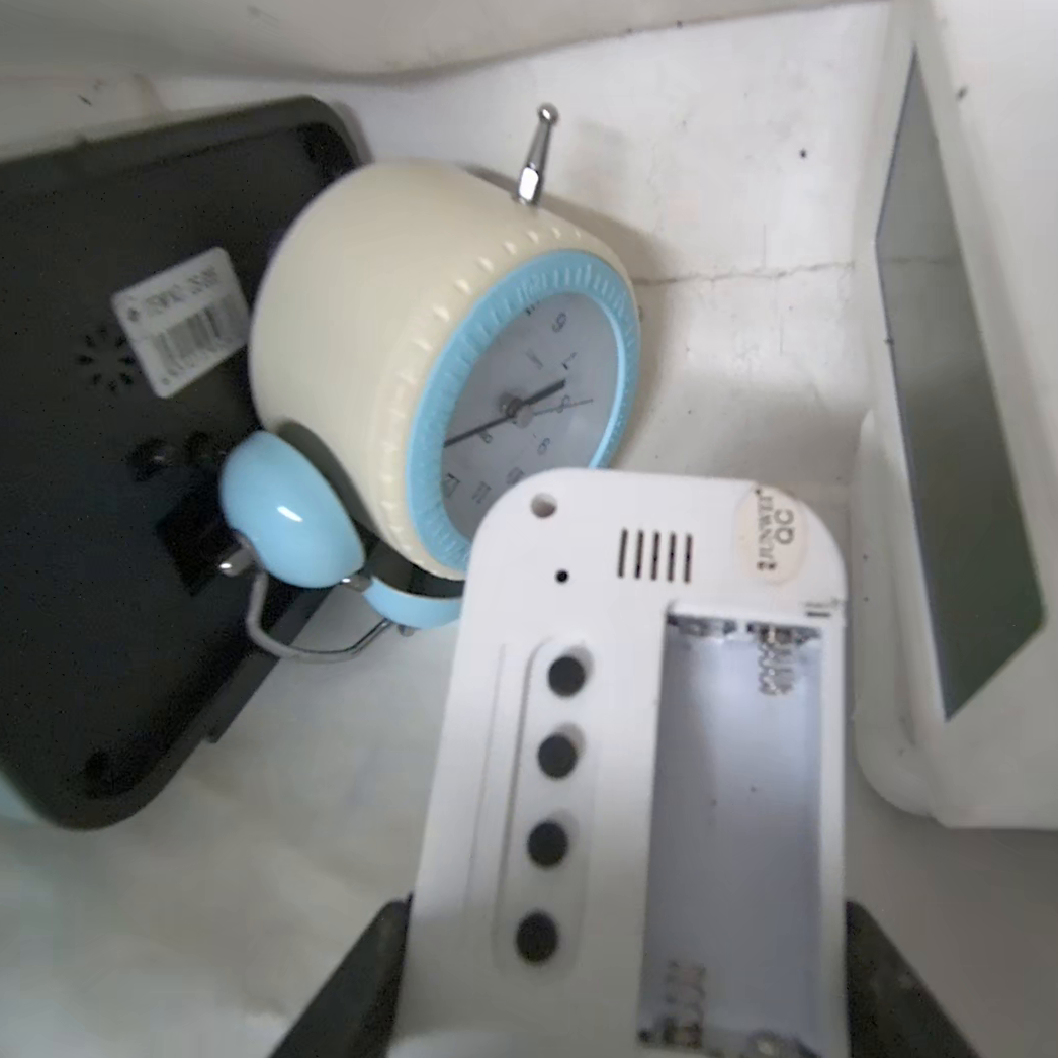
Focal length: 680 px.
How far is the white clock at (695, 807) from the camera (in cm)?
8.7
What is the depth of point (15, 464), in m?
0.106
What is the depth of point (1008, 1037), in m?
0.128
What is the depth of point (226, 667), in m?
0.147
